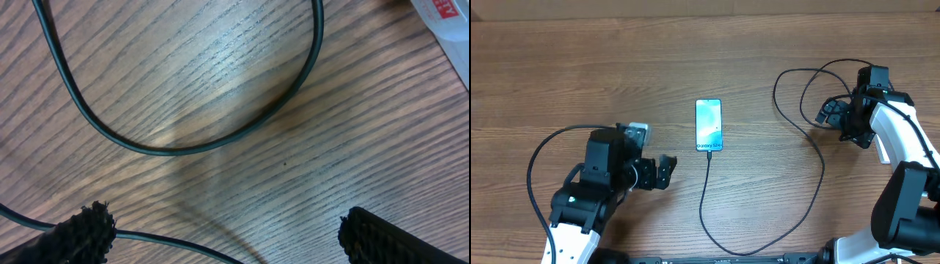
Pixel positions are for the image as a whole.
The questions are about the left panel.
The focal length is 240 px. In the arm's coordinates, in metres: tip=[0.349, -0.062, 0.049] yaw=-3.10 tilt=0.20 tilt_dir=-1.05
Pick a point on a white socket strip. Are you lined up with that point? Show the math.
White socket strip: pixel (443, 18)
Spot straight below the gripper: (241, 163)
Error right in the picture ≈ 0.076 m
Error up in the picture ≈ 0.076 m
Picture right, in the arm's axes = (cos(yaw), sin(yaw)) = (cos(-3.10), sin(-3.10)) = (-0.999, -0.042)
Picture up, in the arm's axes = (-sin(yaw), cos(yaw)) = (0.042, -0.999)
Move = error right * picture right + error up * picture up = 0.076 * (-0.999, -0.042) + 0.076 * (0.042, -0.999) = (-0.073, -0.079) m
Target = tip + move = (0.349, -0.062) + (-0.073, -0.079) = (0.276, -0.141) m
Length of the move = sqrt((-0.073)^2 + (-0.079)^2) = 0.108 m
Lined up (within 0.02 m)? 0.108 >= 0.02, so no
